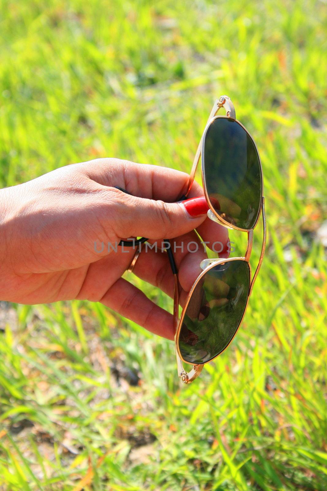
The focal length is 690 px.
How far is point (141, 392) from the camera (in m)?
0.393
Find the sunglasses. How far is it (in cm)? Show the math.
Position in the image: (229, 211)
Edges: (192, 380), (231, 102)
Size in pixels = √((231 - 192)² + (380 - 102)²) = 281 px
True size ≈ 13.1 cm
Depth = focal length × true size / size in pixels = 690 × 13.1 / 281 = 32.2 cm
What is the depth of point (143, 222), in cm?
31.8
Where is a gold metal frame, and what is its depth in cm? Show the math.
Position in the image: (214, 262)
Edges: (195, 378), (228, 97)
Size in pixels = √((228 - 195)² + (378 - 97)²) = 283 px
True size ≈ 13.2 cm
Depth = focal length × true size / size in pixels = 690 × 13.2 / 283 = 32.2 cm
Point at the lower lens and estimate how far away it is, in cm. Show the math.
Position in the image: (214, 311)
Edges: (190, 362), (240, 260)
Size in pixels = √((240 - 190)² + (362 - 260)²) = 114 px
True size ≈ 5.3 cm
Depth = focal length × true size / size in pixels = 690 × 5.3 / 114 = 32.1 cm
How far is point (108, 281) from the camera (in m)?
0.362
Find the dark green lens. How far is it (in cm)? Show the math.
Position in the image: (233, 172)
Edges: (222, 117), (243, 228)
Size in pixels = √((243 - 222)² + (228 - 117)²) = 113 px
True size ≈ 5.3 cm
Depth = focal length × true size / size in pixels = 690 × 5.3 / 113 = 32.4 cm
